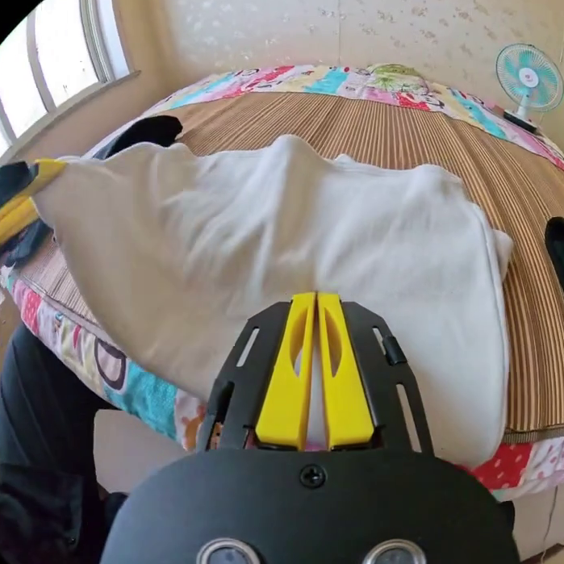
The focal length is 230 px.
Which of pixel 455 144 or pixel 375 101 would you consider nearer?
pixel 455 144

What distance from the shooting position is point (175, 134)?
574 mm

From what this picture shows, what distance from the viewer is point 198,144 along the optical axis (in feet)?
1.741

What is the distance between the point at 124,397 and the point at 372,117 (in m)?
0.848

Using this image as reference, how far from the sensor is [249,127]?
549 mm

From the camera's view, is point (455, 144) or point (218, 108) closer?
point (455, 144)

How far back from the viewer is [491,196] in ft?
1.019

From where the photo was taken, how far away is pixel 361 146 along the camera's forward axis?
433mm

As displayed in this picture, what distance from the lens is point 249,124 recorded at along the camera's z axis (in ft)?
1.845

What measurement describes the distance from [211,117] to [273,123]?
0.924ft

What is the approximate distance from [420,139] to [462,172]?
6.21 inches

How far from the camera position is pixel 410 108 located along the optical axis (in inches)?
24.37

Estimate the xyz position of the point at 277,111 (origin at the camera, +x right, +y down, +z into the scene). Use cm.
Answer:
(-3.0, -54.0, 61.1)

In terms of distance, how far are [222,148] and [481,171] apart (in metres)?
0.613

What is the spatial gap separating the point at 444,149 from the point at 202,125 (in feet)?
2.332

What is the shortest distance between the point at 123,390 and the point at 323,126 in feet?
2.245

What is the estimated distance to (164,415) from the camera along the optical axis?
20.9cm

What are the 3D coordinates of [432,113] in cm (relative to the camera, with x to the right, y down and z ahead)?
(54.0, -65.7, 59.6)

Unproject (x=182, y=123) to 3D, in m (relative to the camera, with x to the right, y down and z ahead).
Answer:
(-0.377, -0.581, 0.685)

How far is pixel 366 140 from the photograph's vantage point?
45.0 cm
